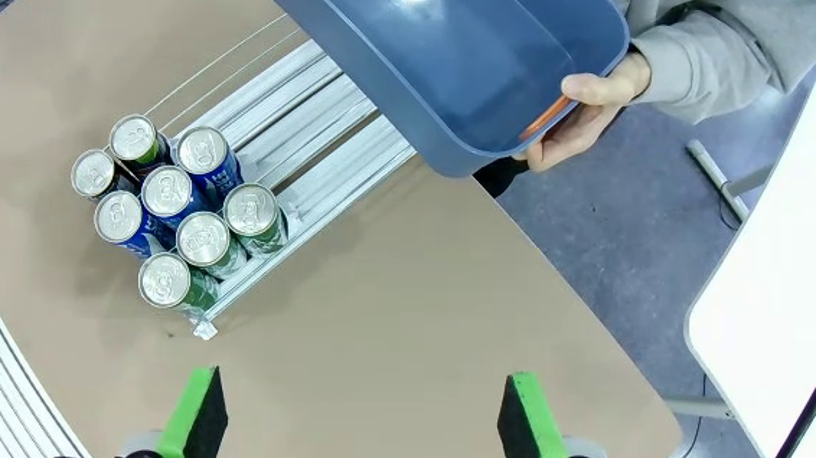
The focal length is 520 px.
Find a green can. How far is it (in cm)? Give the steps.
Position in the image: (254, 213)
Endpoints: (232, 231), (279, 207)
Span in the image = sqrt((279 - 232)^2 + (231 - 207)^2) = 53 px
Actual span: about 4.9 cm
Depth = focal length * actual span / span in the image = 520 * 4.9 / 53 = 48.1 cm
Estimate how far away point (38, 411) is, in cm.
67.5
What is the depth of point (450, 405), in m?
0.587
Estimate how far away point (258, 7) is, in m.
0.683
